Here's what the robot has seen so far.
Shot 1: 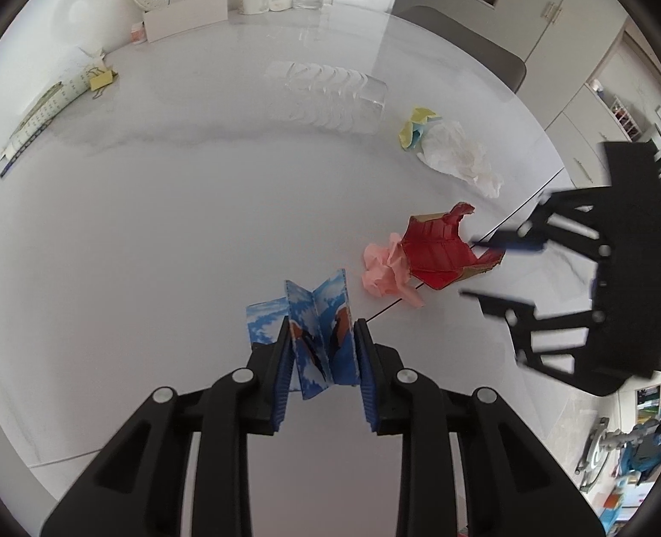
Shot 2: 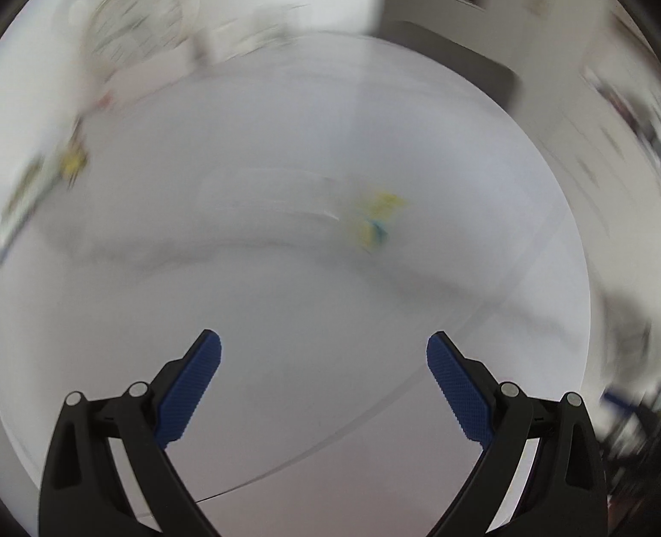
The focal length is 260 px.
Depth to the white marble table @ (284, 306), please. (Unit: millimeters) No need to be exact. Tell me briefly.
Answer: Estimated at 227 millimeters.
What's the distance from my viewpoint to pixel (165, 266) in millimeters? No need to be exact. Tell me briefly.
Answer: Somewhere near 231 millimeters.
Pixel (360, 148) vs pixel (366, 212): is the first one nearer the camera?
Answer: No.
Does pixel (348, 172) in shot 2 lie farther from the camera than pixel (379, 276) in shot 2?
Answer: Yes.
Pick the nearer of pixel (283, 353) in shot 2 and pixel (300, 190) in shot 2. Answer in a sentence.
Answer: Pixel (283, 353) in shot 2 sits closer.
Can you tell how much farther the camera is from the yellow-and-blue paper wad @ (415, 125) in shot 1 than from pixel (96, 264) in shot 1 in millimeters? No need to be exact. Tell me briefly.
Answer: By about 78 millimeters.
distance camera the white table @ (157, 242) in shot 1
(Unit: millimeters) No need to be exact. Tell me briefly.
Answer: Estimated at 176 millimeters.
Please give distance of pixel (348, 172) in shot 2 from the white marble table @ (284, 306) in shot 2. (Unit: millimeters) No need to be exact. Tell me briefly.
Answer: approx 175 millimeters
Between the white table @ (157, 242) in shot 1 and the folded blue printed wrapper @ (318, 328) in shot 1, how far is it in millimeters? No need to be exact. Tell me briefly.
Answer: Roughly 154 millimeters.
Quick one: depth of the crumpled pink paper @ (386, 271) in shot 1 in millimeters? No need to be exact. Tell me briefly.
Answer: Around 180 millimeters.
